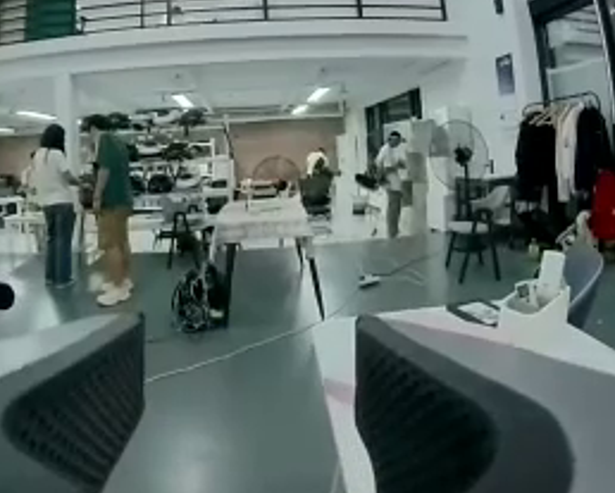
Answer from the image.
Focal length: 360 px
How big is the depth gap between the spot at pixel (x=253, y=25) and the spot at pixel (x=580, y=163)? 0.89 meters more distance.
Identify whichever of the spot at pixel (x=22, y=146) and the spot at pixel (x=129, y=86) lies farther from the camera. The spot at pixel (x=22, y=146), by depth.
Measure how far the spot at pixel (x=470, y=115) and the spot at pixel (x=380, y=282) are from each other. About 2.85 meters.
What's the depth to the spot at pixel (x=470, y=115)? Roughly 4.53 meters.
